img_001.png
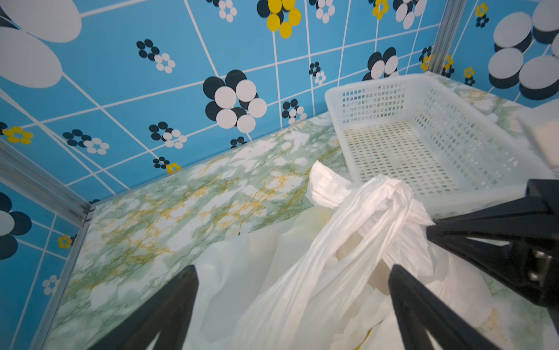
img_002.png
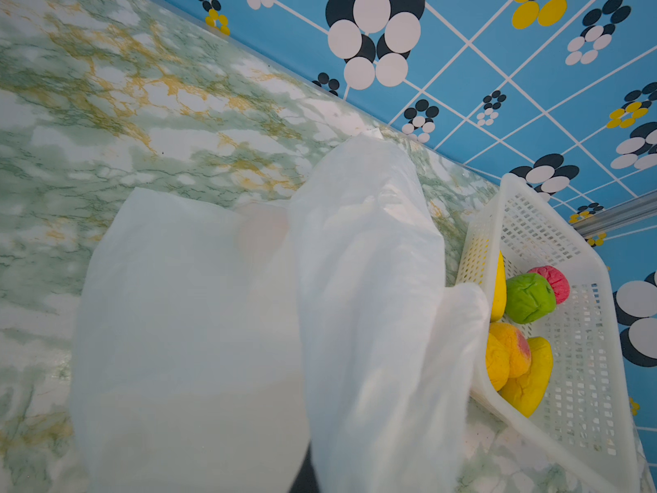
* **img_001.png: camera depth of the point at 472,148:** 36.5cm
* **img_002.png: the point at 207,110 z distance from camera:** 36.2cm
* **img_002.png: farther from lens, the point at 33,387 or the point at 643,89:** the point at 643,89
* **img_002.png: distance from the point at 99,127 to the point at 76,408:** 25.2cm
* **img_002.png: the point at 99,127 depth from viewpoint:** 30.2cm
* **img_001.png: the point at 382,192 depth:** 15.6cm
